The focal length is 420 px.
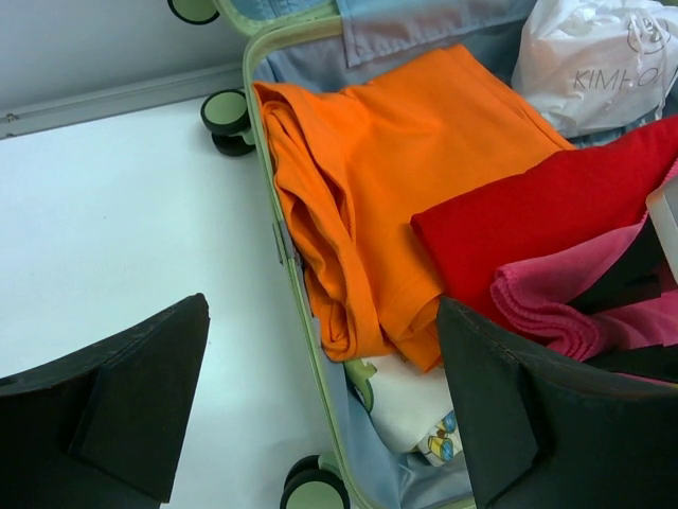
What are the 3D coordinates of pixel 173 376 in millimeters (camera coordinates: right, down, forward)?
(-47, 34, 115)

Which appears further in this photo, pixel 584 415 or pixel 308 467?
pixel 308 467

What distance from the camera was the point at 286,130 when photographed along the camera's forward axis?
34.7 cm

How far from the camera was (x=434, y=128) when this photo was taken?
1.357 ft

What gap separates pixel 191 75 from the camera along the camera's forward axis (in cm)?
52.5

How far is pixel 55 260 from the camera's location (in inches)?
17.04

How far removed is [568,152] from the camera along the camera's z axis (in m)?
0.35

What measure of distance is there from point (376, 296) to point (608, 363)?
162mm

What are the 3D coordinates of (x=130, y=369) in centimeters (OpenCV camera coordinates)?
(-4.8, 2.6, 9.2)

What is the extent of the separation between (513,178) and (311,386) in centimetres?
25.6

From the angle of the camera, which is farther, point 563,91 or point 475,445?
point 563,91

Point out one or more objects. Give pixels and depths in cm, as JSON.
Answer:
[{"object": "white plastic bag", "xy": [593, 54], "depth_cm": 36.0}, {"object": "orange garment", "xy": [403, 180], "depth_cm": 38.3}, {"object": "red garment", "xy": [530, 223], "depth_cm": 31.3}]

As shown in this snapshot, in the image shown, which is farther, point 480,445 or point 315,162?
point 315,162

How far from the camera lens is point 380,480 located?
11.36 inches

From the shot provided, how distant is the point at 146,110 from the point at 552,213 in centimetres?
45.7

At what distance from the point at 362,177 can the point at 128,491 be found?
1.081ft

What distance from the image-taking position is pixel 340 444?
26.7 cm

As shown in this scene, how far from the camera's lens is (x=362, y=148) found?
41.1 centimetres
